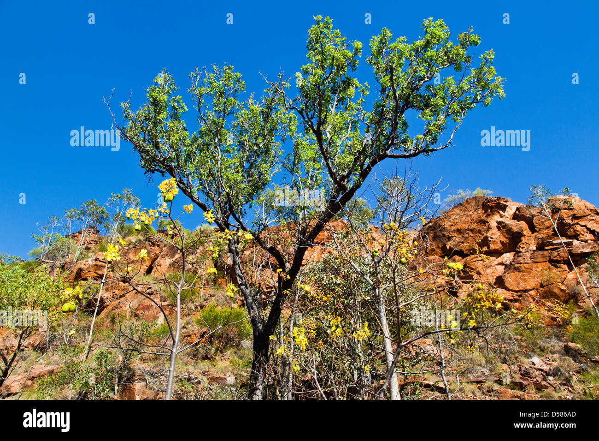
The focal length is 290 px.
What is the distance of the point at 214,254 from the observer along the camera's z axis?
3.65 meters

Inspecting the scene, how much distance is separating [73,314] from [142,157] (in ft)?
38.2

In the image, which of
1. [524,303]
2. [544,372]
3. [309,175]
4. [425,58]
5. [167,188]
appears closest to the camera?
[167,188]

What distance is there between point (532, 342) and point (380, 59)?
15.3m

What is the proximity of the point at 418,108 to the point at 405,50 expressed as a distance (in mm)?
1324

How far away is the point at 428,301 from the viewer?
32.5ft

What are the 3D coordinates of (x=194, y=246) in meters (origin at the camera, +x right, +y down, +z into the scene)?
(-1.36, 0.33, 3.83)

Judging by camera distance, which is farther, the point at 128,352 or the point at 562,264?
the point at 562,264

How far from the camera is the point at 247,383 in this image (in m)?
10.2

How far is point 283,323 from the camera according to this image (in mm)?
9617

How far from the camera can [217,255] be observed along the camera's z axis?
149 inches

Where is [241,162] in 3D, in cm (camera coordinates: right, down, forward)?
(-190, -189, 962)

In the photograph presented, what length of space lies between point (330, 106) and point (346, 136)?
2.97ft

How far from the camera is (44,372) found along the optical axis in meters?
11.2

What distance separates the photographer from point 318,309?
24.2ft

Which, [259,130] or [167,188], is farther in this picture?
[259,130]

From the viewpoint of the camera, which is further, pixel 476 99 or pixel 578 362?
pixel 578 362

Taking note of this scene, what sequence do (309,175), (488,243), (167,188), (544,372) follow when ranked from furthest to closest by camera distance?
(488,243) → (544,372) → (309,175) → (167,188)

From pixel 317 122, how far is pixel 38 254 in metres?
49.1

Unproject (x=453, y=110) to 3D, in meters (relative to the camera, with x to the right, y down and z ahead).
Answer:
(3.59, -2.55, 6.87)

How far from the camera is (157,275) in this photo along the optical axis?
22.5 meters

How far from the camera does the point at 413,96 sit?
6965mm

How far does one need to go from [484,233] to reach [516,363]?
39.3 ft
